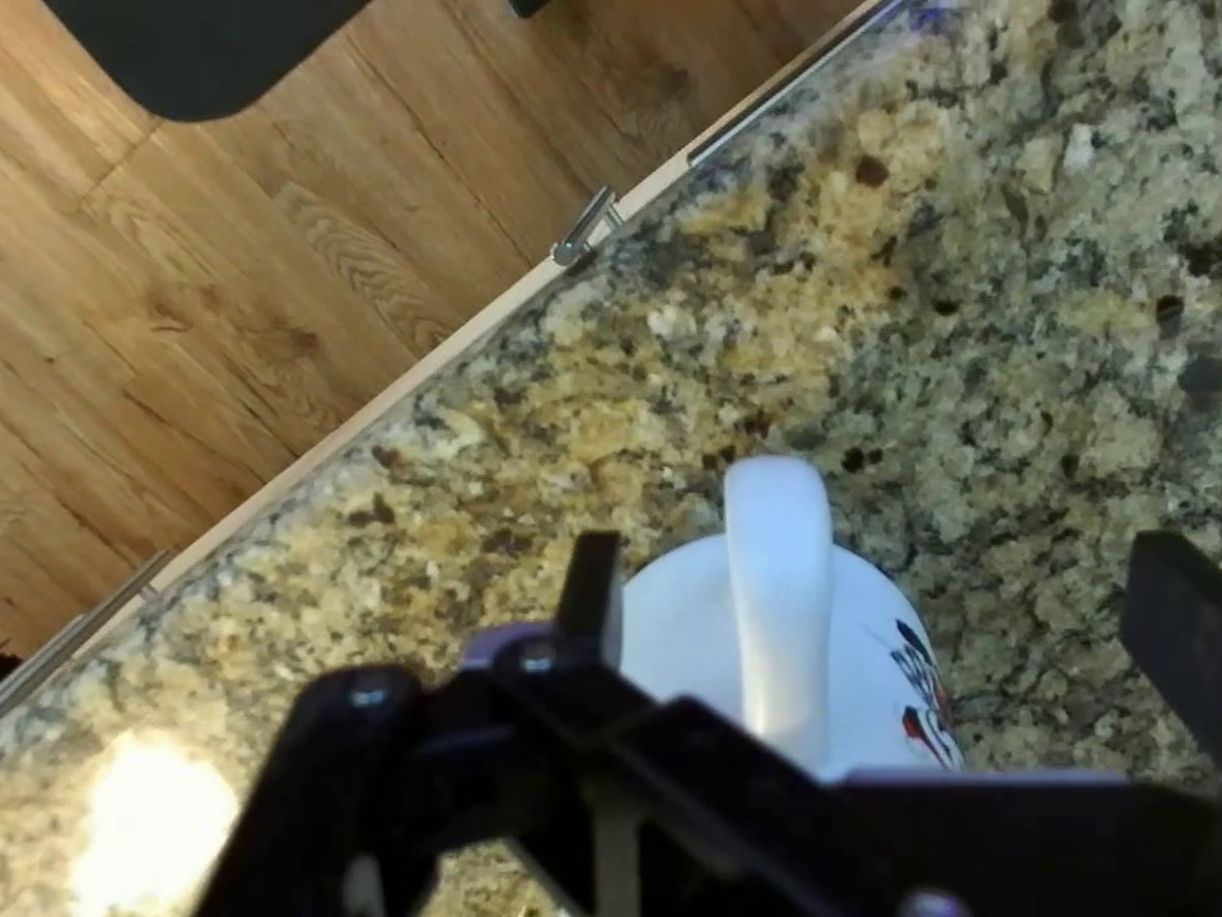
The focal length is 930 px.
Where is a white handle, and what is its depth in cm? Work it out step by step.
Location: (775, 504)
Opposite edges: (734, 617), (830, 609)
Apparent size = √((830 − 734)² + (617 − 609)²) = 96 px
Real size ≈ 1.7 cm
Distance from the camera = focal length × real size ÷ apparent size = 930 × 1.7 ÷ 96 = 16.5 cm
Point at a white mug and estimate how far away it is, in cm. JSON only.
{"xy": [770, 628], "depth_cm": 16.4}
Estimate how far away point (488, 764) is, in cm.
11.3
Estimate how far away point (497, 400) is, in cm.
24.0
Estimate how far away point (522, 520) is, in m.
0.253
